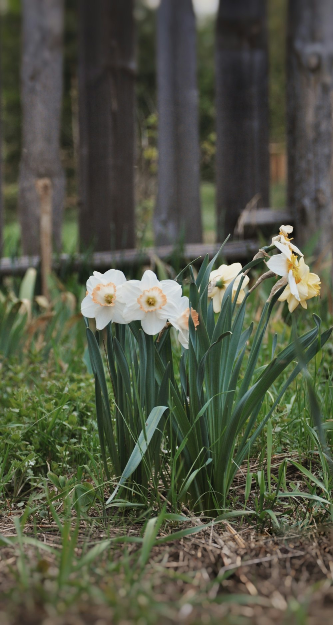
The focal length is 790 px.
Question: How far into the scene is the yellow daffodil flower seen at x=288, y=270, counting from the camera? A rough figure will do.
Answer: About 109 cm.

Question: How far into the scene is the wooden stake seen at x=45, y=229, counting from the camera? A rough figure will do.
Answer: About 230 cm.

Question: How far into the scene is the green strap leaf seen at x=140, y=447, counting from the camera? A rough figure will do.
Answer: About 109 cm.

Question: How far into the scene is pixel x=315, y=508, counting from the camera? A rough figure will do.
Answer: About 118 cm.

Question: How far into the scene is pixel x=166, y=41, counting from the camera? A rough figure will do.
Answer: About 256 cm.

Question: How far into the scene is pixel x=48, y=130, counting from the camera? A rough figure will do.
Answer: About 258 cm.

